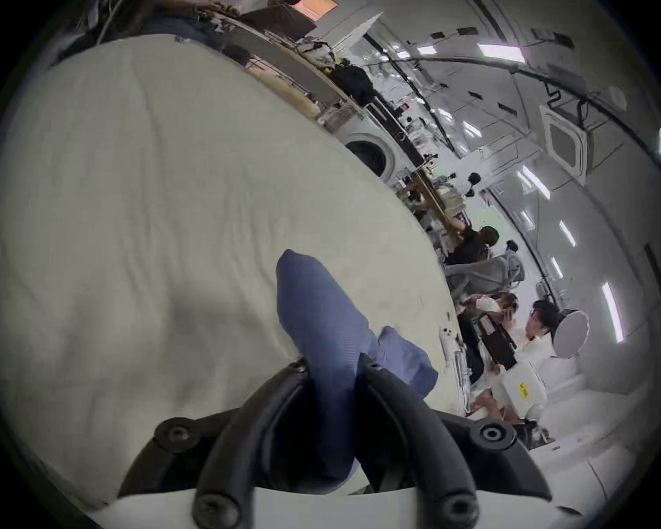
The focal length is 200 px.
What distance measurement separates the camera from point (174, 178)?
19.0 centimetres

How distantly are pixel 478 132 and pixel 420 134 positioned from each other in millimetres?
7049

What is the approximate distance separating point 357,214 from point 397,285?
221 mm

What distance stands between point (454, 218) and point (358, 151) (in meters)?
1.03

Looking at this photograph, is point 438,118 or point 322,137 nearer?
point 322,137

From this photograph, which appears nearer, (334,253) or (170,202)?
(170,202)

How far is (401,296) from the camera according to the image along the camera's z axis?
1.689ft

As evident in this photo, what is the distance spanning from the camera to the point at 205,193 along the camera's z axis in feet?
0.72

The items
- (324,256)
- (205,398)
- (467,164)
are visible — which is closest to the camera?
(205,398)

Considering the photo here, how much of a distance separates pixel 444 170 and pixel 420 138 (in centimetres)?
584.6

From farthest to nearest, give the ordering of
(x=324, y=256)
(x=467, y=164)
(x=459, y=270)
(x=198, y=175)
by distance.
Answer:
(x=467, y=164)
(x=459, y=270)
(x=324, y=256)
(x=198, y=175)

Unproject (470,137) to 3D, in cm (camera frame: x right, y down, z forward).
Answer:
(511.9, -471.5, 518.4)

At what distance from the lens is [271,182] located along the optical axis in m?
0.33

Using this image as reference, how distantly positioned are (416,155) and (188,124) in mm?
1348

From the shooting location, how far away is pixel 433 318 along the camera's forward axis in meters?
0.65

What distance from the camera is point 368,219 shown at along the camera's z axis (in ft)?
1.94

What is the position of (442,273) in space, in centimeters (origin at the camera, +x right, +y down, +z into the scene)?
(73.7, 5.7, 118.8)

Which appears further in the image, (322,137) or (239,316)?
(322,137)

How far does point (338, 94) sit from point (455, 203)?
52.66 inches

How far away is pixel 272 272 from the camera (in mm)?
254

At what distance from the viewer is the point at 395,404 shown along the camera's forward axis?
0.196 ft

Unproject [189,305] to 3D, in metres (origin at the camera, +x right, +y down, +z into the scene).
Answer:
(-0.138, 0.039, 0.162)

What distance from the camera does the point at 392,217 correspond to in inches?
31.71
